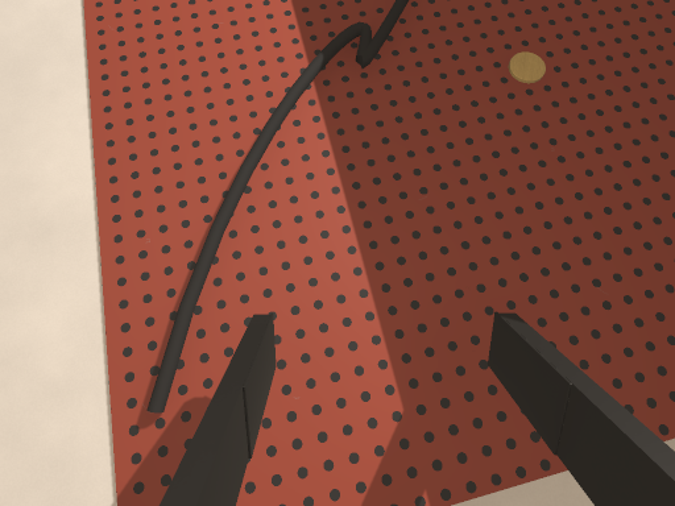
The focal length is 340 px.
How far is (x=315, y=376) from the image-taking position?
5.68 inches

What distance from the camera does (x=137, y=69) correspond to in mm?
186

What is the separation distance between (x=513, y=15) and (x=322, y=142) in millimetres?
138

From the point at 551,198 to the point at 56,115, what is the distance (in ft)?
0.837

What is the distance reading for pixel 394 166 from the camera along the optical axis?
0.171 meters

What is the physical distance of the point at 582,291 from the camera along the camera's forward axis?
0.155 metres

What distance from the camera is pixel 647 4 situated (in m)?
0.201

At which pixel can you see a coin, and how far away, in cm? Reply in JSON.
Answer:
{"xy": [526, 67], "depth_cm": 18.6}

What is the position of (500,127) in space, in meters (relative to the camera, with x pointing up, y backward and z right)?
(0.065, -0.178, 0.084)

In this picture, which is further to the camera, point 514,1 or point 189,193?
point 514,1

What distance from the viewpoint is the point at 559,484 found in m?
0.136

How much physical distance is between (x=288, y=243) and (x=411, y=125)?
8.8 centimetres

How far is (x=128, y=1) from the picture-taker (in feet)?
0.650

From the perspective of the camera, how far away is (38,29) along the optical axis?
194 millimetres

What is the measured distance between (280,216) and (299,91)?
0.221 feet

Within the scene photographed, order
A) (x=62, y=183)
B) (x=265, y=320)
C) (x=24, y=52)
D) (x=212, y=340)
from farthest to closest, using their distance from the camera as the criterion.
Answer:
(x=24, y=52) → (x=62, y=183) → (x=212, y=340) → (x=265, y=320)

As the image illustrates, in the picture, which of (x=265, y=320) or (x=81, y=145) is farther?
(x=81, y=145)

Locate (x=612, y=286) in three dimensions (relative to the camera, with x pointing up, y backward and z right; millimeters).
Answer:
(-15, -156, 124)
